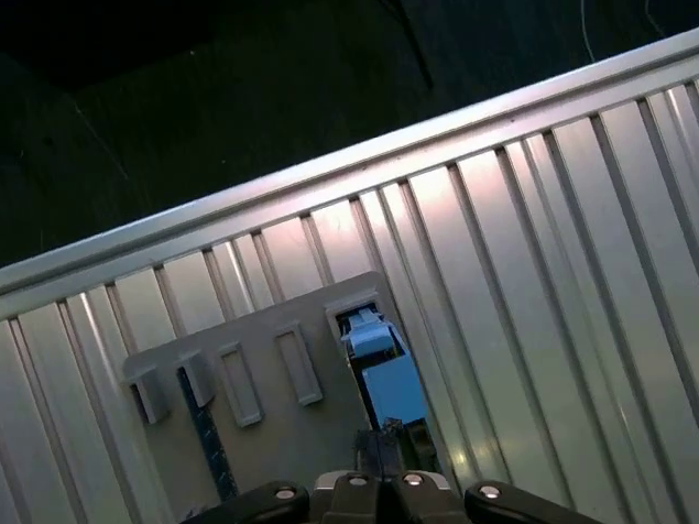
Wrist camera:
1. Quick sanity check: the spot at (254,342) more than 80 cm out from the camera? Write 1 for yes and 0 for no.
0
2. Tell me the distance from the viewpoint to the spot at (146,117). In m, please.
The camera is 1.143 m from the spot at (146,117).
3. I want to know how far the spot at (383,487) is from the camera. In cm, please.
Maybe 11.7 cm.
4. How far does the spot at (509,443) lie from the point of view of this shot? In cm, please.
Somewhere near 33.2 cm.
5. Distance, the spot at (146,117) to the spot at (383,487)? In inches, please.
It comes to 48.9 in.
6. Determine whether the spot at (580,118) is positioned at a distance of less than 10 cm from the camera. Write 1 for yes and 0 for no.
0
